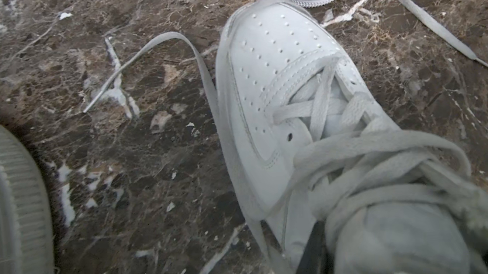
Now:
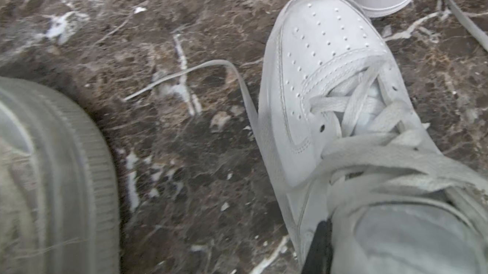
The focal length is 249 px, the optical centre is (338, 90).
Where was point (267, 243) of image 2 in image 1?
[218, 237]
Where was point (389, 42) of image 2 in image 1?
[332, 26]
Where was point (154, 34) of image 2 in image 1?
[83, 39]
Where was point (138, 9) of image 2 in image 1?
[63, 15]
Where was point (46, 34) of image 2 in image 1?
out of view
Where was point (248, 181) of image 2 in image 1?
[194, 178]
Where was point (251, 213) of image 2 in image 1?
[199, 210]
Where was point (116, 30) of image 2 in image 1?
[38, 39]
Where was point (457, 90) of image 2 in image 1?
[400, 64]
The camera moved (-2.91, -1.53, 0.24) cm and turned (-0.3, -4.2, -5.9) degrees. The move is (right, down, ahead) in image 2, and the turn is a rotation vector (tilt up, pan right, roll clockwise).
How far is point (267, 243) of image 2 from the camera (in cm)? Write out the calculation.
In image 1: (218, 237)
Lens distortion: small, but non-square pixels can throw off triangulation
Depth by eye ≈ 17.3 cm
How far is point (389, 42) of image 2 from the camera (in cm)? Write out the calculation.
In image 1: (332, 26)
Lens distortion: small
Corrected for the turn = (332, 26) rotated by (0.3, 4.2, 5.9) degrees = (357, 25)
Shift in x = 357 - 389 = -32 px
Pixels from centre = 357 - 338 = 19 px
Depth = (focal length × move right - pixels from centre × move ahead) / shift = (249 × (-2.91) - 19 × 0.24) / (-32) = (-724.59 - 4.56) / (-32) = -729.15 / (-32) = 22.8 cm
